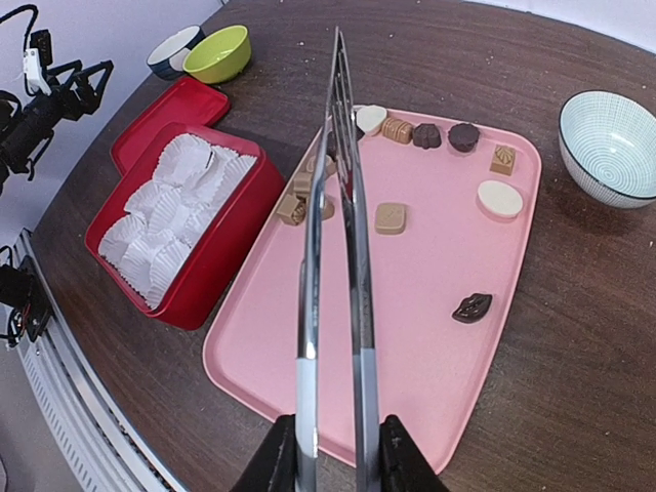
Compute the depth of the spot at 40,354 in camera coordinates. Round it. 37 cm.
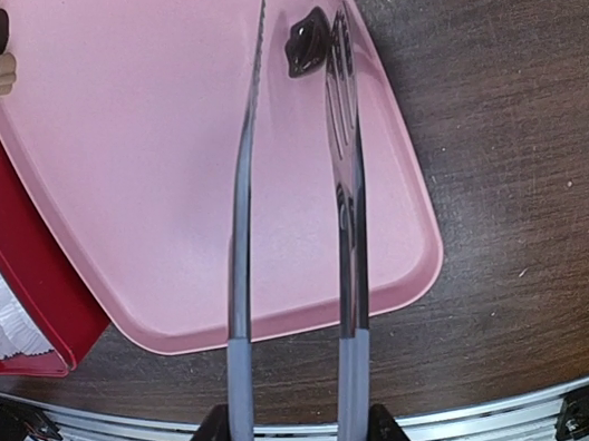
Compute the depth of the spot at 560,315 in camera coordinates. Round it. 20 cm.
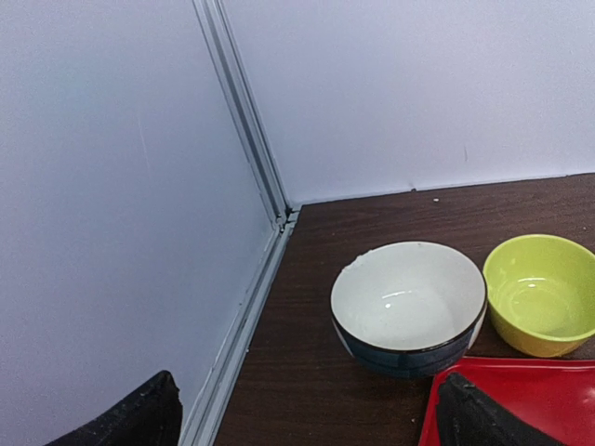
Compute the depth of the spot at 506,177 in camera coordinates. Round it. 43 cm.
